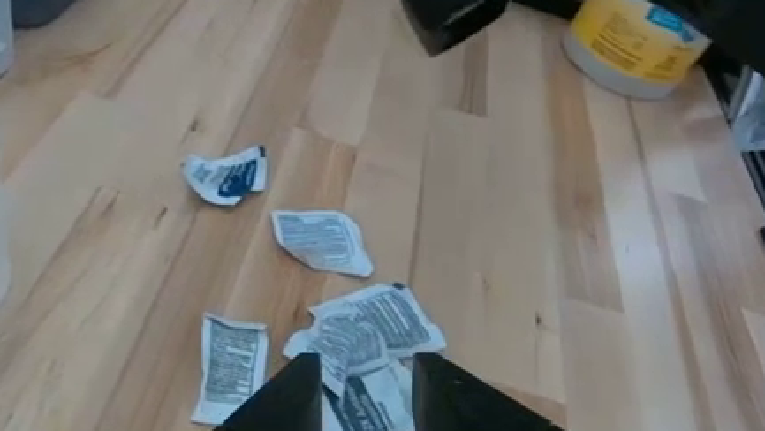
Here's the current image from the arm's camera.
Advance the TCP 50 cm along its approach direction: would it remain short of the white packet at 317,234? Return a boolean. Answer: false
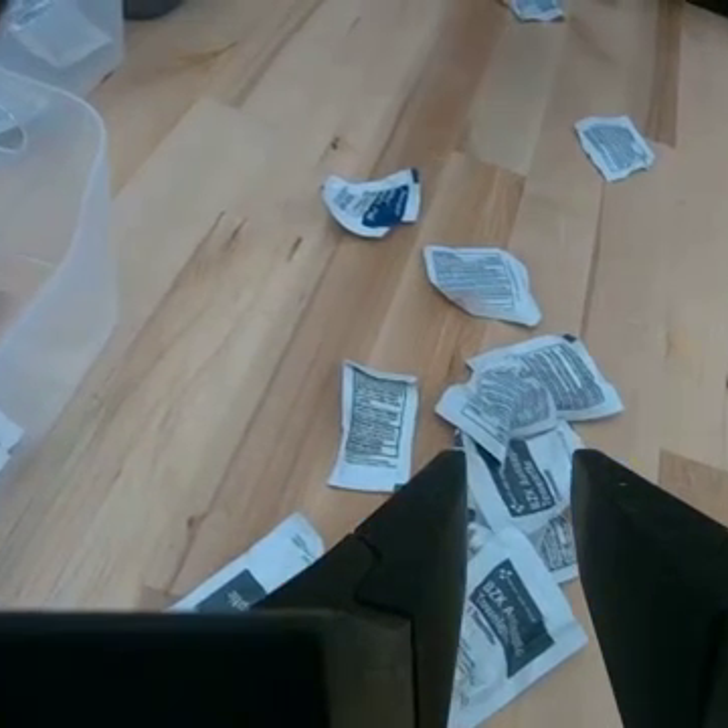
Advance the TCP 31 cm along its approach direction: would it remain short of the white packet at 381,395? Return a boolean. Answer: false
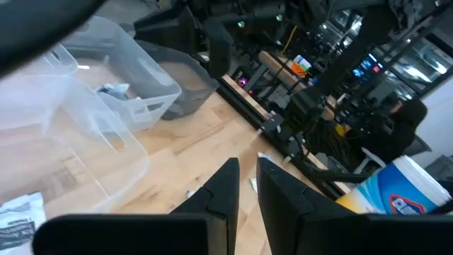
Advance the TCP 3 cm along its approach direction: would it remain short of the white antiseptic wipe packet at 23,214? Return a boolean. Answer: true
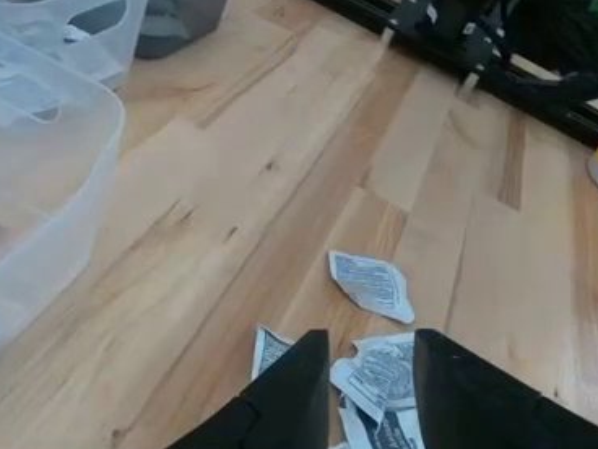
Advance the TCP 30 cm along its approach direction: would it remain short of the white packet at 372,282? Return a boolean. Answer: false
